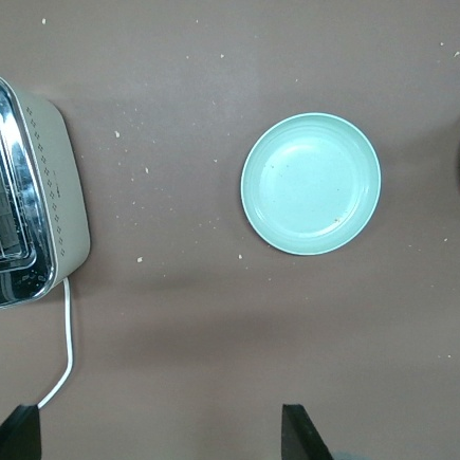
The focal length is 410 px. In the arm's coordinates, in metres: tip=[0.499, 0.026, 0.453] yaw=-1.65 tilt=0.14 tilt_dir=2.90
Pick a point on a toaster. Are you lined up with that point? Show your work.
Toaster: at (48, 180)
Where the gripper would land: (187, 230)
Error right in the picture ≈ -0.149 m
Error up in the picture ≈ 0.083 m
Picture right, in the arm's axes = (cos(yaw), sin(yaw)) = (cos(-1.65), sin(-1.65)) = (-0.079, -0.997)
Picture up, in the arm's axes = (-sin(yaw), cos(yaw)) = (0.997, -0.079)
Move = error right * picture right + error up * picture up = -0.149 * (-0.079, -0.997) + 0.083 * (0.997, -0.079) = (0.095, 0.142) m
Target = tip + move = (0.499, 0.026) + (0.095, 0.142) = (0.594, 0.168) m
Distance to move = sqrt(0.095^2 + 0.142^2) = 0.171 m
Lined up (within 0.02 m)? 0.171 >= 0.02, so no
